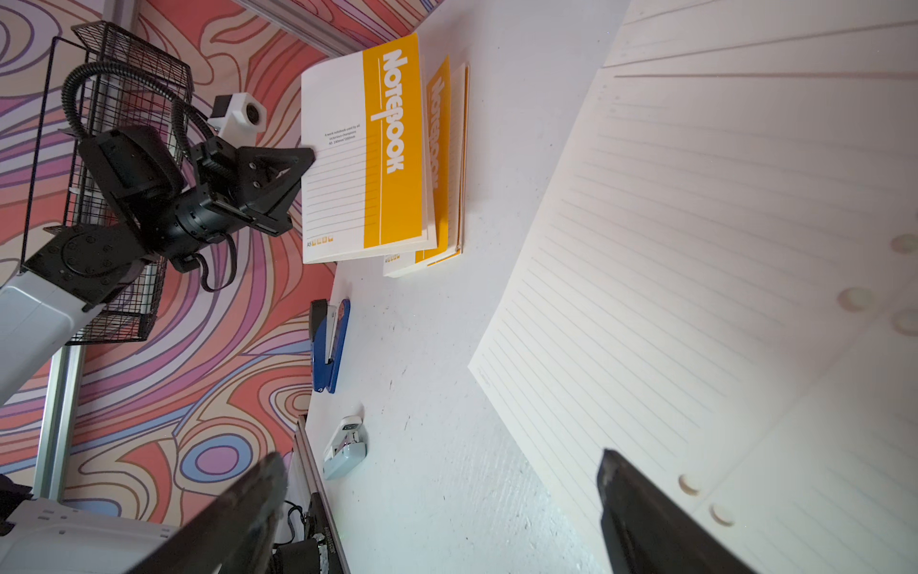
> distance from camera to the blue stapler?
53.7 cm
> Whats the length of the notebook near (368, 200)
20.5 cm
